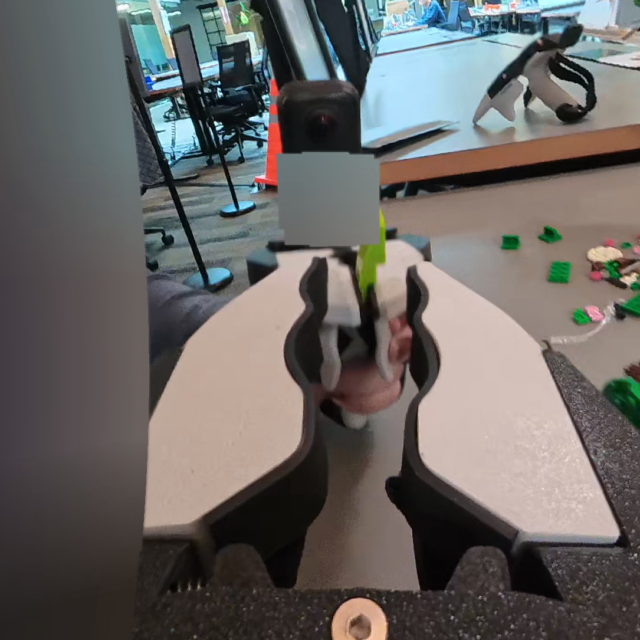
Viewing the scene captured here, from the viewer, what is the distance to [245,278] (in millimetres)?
2274

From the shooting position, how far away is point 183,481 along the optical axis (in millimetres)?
71

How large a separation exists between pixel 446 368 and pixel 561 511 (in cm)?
3.1

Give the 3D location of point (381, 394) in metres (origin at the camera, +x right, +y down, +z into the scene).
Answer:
(0.035, 0.039, 0.254)

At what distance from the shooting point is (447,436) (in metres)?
0.07

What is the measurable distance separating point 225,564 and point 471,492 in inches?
1.33

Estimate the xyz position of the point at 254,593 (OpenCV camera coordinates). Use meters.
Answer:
(-0.007, 0.030, 0.055)

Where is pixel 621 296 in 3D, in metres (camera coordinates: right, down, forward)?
(0.239, -0.019, 0.352)

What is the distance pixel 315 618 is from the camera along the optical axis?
2.04 inches

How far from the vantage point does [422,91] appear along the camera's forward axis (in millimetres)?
1144

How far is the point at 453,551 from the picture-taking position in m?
0.07

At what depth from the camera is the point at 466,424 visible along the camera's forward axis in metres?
0.08

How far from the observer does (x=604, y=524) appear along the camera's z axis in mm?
61

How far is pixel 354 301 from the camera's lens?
155 mm

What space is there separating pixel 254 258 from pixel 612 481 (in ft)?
0.59
